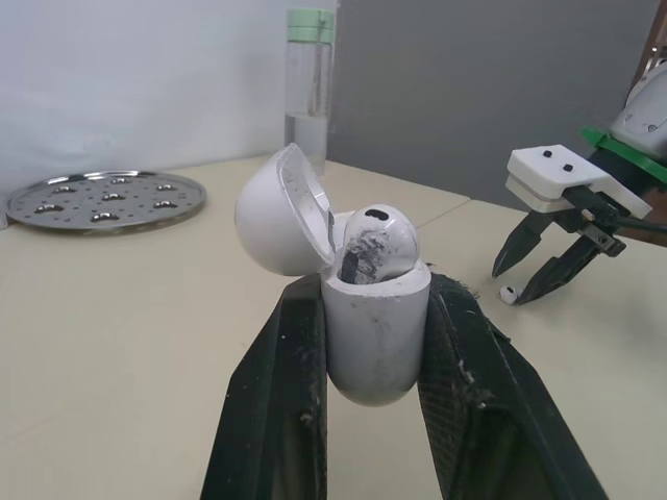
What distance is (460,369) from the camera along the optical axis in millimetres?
63

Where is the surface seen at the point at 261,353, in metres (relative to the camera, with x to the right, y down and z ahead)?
(-0.012, 0.017, 0.067)

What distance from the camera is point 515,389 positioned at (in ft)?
0.200

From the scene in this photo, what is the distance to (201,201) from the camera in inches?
19.10

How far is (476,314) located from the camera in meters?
0.072

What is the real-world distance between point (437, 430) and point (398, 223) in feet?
0.122

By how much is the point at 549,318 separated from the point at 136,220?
1.301 feet

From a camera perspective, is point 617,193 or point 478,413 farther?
point 617,193

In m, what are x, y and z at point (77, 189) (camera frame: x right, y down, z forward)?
(-0.316, -0.076, 0.498)

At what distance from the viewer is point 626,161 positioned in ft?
0.890

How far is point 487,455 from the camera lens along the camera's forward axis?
62mm

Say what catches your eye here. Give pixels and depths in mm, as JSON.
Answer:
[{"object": "smudgy seated earbud", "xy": [377, 234], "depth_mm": 74}]

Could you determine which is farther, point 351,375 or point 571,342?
point 571,342

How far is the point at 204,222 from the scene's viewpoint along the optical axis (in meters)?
0.464

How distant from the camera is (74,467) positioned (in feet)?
0.604

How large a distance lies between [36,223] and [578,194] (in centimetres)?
46.8

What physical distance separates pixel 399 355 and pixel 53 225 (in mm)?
431
